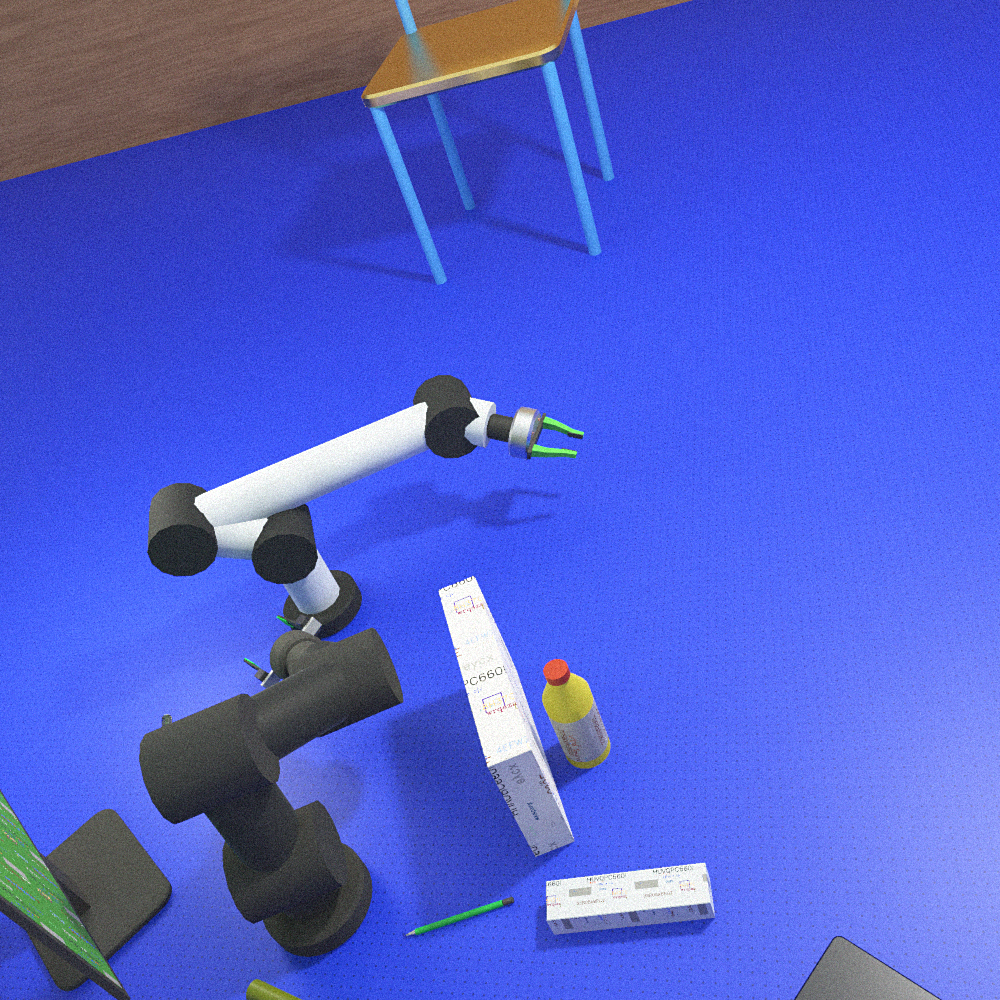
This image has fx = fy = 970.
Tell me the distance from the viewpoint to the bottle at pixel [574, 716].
The distance from the camera to the bottle at pixel [574, 716] is 1.16 meters.

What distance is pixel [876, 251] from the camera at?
Pixel [876, 251] is at a depth of 1.89 meters.

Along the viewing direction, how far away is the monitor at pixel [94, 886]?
The estimated depth of the monitor at pixel [94, 886] from the camera is 1.30 meters.

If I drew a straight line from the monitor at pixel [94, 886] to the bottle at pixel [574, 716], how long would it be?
The bottle at pixel [574, 716] lies at a distance from the monitor at pixel [94, 886] of about 0.70 meters.

